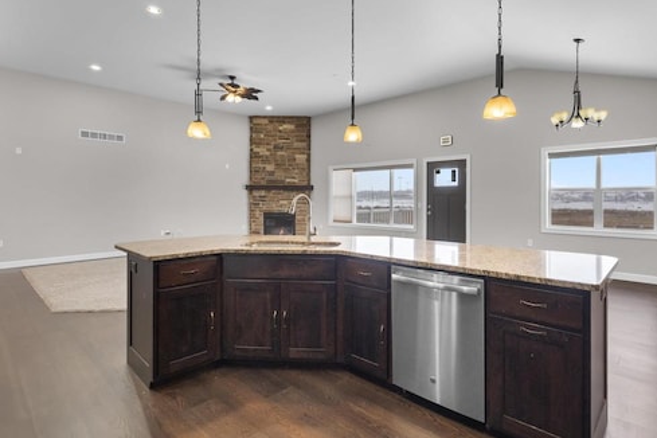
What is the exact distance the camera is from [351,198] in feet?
27.7

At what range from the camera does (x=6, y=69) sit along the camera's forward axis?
20.8ft

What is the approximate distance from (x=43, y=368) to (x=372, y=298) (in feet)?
7.74

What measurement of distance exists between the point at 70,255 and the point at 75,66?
318 cm

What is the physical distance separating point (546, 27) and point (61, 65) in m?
6.86

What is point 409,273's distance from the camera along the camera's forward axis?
2151mm

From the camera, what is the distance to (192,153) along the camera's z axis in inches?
328

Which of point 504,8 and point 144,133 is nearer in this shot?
point 504,8

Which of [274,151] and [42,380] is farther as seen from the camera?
[274,151]

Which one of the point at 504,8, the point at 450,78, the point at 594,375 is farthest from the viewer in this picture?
the point at 450,78

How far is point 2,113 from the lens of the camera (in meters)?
6.35

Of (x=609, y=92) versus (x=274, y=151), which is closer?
(x=609, y=92)

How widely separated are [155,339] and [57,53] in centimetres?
515

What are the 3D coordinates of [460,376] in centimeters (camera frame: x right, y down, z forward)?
(71, 84, 195)

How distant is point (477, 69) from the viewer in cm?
558

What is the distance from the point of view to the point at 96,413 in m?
2.24

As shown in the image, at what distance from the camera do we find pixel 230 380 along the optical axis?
258cm

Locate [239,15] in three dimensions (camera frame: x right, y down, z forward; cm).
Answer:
(-97, -229, 422)

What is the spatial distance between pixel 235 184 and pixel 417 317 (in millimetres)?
7424

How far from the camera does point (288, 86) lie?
264 inches

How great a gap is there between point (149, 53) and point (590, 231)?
687 cm

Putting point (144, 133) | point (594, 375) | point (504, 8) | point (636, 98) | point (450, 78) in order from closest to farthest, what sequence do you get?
point (594, 375)
point (504, 8)
point (636, 98)
point (450, 78)
point (144, 133)

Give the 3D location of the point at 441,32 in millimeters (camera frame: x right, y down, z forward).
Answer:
(1385, -2266, 4332)
